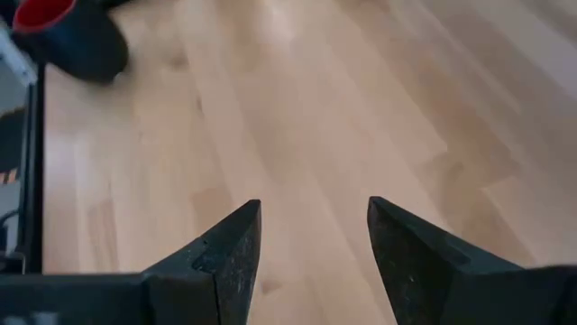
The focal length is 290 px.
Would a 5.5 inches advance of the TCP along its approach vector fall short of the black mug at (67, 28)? yes
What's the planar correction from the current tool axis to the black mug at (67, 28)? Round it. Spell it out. left: eleven inches / up: three inches
